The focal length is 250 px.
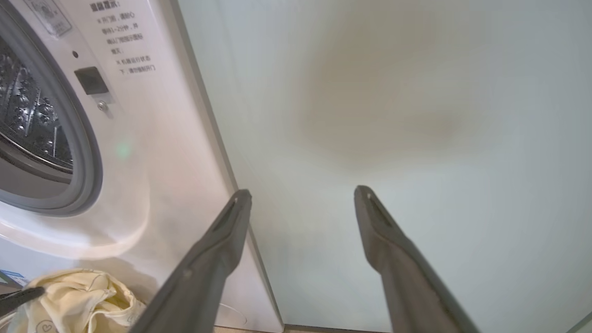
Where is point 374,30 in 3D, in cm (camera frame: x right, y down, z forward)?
(4.5, -7.8, 14.2)

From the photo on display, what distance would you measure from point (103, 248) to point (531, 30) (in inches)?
20.28

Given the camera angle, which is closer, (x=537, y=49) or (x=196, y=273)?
(x=196, y=273)

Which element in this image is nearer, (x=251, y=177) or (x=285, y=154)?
(x=285, y=154)

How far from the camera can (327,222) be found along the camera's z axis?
24.5 cm

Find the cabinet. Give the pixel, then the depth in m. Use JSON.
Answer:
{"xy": [412, 107], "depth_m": 0.165}

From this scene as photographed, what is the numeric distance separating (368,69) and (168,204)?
230 mm

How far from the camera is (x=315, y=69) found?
16.0 centimetres

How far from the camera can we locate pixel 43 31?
18.8 cm

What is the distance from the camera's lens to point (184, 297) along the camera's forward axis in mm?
61

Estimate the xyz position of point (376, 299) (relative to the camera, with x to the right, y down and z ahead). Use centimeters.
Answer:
(10.3, 17.1, 32.1)

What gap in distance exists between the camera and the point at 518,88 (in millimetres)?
149

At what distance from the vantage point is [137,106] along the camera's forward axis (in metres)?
0.195

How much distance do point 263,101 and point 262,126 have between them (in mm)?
20

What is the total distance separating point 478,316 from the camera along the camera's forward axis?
1.043 ft

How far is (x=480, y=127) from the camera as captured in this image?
167mm

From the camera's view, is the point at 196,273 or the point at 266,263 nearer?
the point at 196,273

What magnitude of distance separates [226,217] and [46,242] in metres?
0.482
